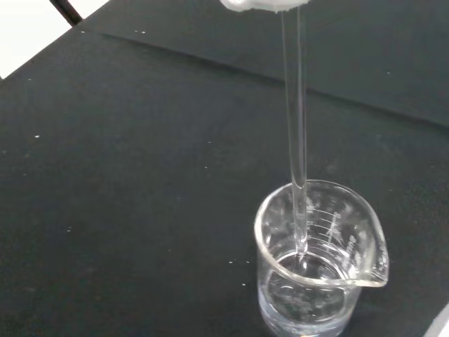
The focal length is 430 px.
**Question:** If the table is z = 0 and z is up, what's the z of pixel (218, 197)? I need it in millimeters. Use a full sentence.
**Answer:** Relative to the table, the height of pixel (218, 197) is 0 millimeters.

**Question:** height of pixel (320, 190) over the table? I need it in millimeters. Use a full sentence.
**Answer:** Pixel (320, 190) is 89 millimeters above the table.

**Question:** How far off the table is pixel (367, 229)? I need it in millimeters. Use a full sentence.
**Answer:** Measured up from the table, pixel (367, 229) is at 86 millimeters.

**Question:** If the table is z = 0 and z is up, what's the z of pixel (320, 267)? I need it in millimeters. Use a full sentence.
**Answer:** Measured up from the table, pixel (320, 267) is at 19 millimeters.

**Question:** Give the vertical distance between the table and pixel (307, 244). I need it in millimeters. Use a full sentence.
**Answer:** Pixel (307, 244) is 35 millimeters above the table.

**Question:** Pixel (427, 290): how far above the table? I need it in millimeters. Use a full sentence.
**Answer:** Measured up from the table, pixel (427, 290) is at 0 millimeters.

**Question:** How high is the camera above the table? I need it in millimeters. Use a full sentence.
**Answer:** The camera is 296 millimeters above the table.

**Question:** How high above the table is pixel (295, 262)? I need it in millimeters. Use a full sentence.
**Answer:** Relative to the table, the height of pixel (295, 262) is 20 millimeters.

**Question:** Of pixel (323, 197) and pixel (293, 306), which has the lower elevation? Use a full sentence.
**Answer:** The one that's lower is pixel (293, 306).

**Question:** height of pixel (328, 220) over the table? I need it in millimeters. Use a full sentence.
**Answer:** Pixel (328, 220) is 65 millimeters above the table.

